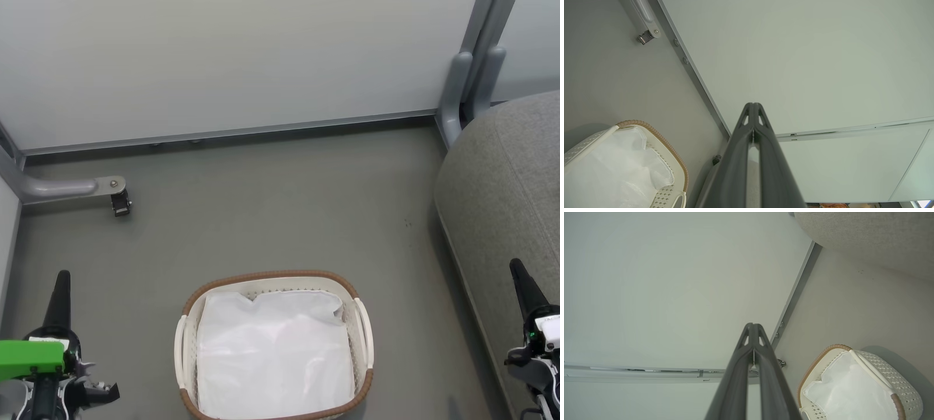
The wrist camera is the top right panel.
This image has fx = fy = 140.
Straight-line distance, the basket located at <676, 162> to the spot at pixel <667, 128> (m)? Number only.
Answer:
0.200
Which object lies further away from the lens, the basket located at <676, 162> or the spot at pixel <605, 184>?
Answer:
basket located at <676, 162>
need distance the spot at pixel <605, 184> to the spot at pixel <869, 38>
In m, please. Number only.
Answer:
0.938
Which is the closer of the two, the spot at pixel <667, 128> or the spot at pixel <623, 105>?
Answer:
spot at pixel <623, 105>
Looking at this photo, is the spot at pixel <790, 42> farther from the camera than the spot at pixel <897, 185>? Return a boolean.
Answer:
False
Estimate the distance from the camera to the spot at pixel <869, 38>. In m, please. Number only.
Answer:
0.515
Could you estimate how far the spot at pixel <852, 42> is from the camera (m)? Number only.
Answer:
0.533
Please compute the straight-line distance between the spot at pixel <852, 42> and the spot at pixel <623, 105>. In m, please. Number only.
Answer:
0.843
